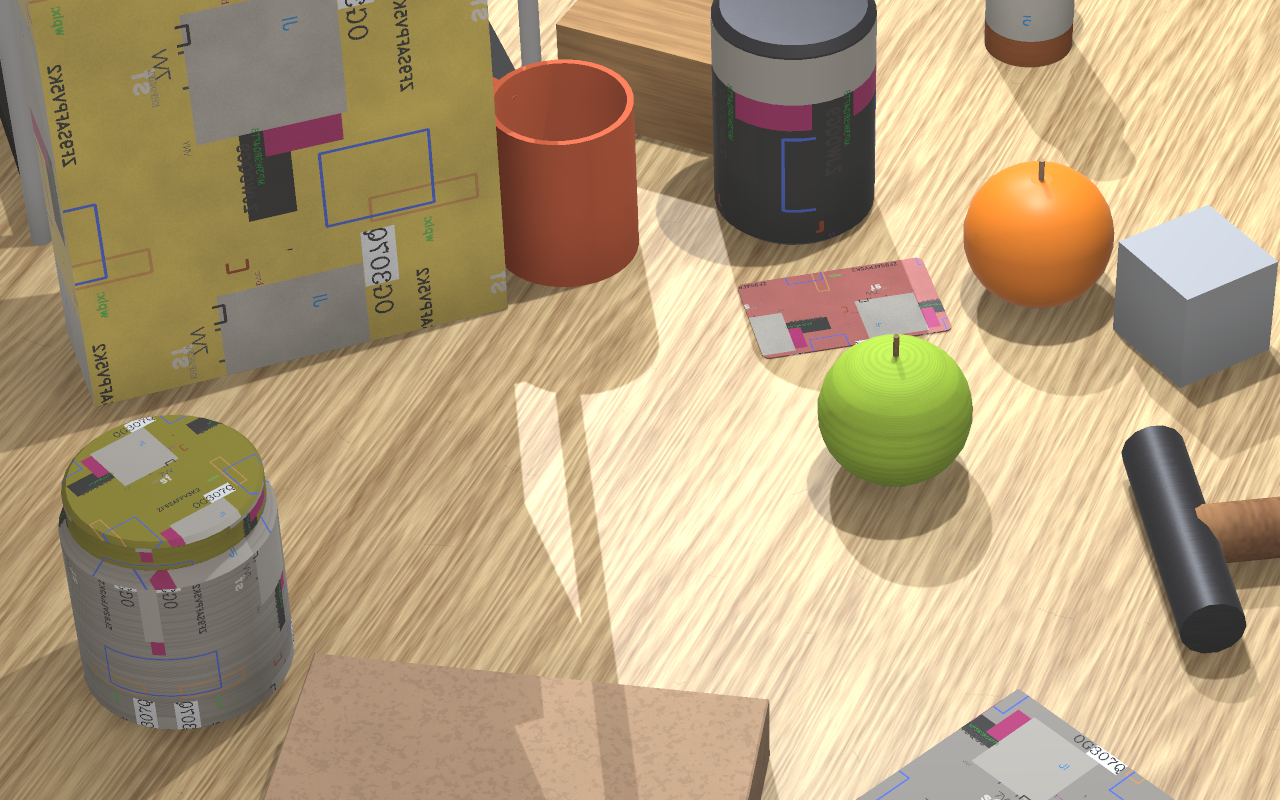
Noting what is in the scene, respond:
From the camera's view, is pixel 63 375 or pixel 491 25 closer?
pixel 63 375

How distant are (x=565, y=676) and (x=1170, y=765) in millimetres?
241

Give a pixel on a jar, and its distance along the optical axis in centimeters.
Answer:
(176, 572), 139.5 centimeters

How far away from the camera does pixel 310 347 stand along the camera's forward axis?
1.624 meters

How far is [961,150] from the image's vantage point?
1.731m

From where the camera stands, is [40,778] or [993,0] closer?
[40,778]

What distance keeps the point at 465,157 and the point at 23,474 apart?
0.233 metres

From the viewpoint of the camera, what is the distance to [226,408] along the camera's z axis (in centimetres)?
160.2

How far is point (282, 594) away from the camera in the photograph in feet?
4.737

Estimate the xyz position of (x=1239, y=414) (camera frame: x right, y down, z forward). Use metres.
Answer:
(0.257, 0.006, 1.578)

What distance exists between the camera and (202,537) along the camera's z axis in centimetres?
138.9

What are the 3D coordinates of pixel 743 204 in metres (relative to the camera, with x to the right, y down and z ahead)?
(0.047, -0.089, 1.670)

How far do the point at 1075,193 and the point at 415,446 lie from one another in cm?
30.8

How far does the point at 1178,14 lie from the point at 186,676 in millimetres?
658

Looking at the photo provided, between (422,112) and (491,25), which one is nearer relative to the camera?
(422,112)

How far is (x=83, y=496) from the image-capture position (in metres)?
1.407

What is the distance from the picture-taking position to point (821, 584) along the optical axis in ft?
4.934

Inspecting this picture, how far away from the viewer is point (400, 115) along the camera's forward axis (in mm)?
1564

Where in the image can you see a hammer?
(1196,537)
